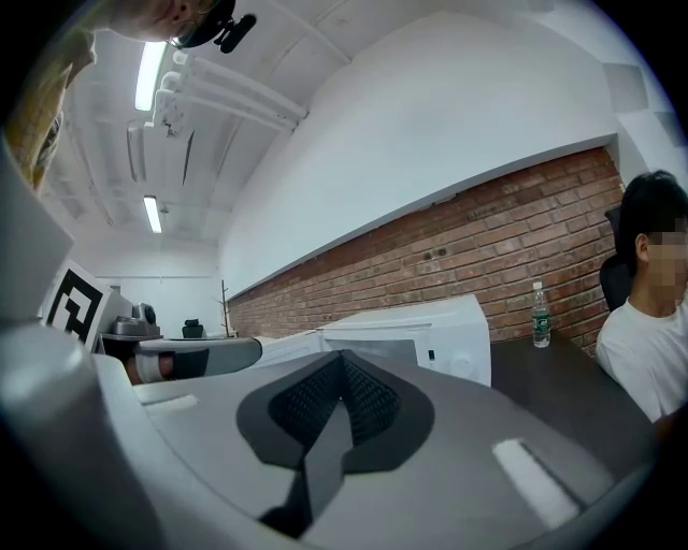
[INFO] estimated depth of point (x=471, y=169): 46.0 cm.
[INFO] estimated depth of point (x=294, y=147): 124.3 cm.
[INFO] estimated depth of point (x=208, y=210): 255.1 cm.
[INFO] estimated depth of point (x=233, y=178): 204.6 cm.
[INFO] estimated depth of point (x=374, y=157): 73.1 cm.
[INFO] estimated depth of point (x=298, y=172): 117.4 cm.
